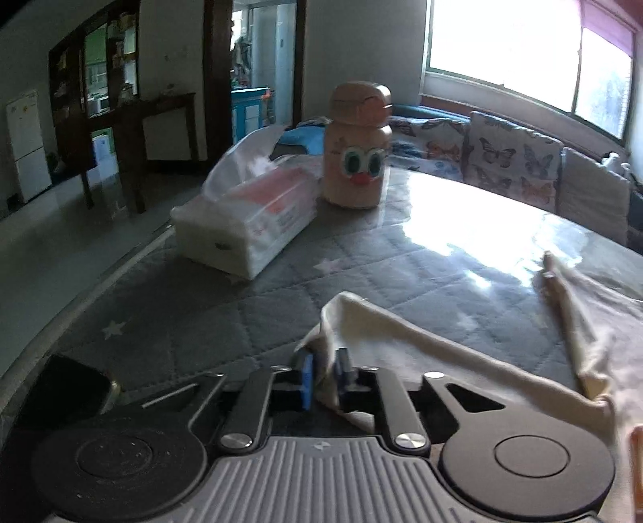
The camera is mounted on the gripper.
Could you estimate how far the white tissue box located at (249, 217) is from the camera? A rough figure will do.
About 218 mm
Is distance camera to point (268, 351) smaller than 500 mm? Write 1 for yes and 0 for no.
1
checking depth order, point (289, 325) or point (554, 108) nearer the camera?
Point (289, 325)
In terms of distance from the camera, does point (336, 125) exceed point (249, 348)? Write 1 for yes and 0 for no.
1
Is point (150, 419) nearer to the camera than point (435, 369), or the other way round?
Point (150, 419)
